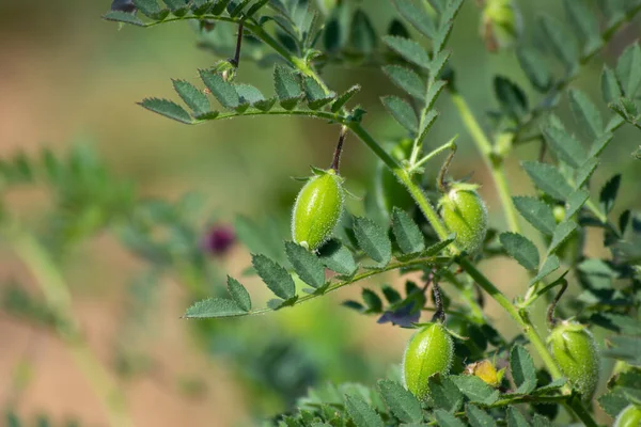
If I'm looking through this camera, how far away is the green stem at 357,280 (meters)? 0.337 m
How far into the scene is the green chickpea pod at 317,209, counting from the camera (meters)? 0.343 m
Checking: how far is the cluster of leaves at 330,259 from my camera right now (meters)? 0.348 m
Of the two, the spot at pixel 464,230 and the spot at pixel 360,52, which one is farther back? The spot at pixel 360,52
